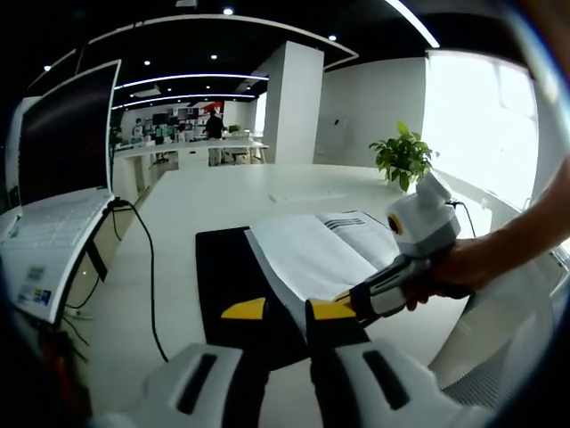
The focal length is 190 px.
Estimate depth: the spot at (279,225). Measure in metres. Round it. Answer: Around 0.45 metres.
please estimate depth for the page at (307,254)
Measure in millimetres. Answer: 352 millimetres from the camera.
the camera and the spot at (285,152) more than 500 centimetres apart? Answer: No.
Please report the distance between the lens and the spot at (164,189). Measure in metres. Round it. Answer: 0.63 metres, roughly.
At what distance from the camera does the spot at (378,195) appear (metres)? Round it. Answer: Maybe 0.78 metres.
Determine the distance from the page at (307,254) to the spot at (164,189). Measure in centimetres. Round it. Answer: Looks like 62 centimetres.
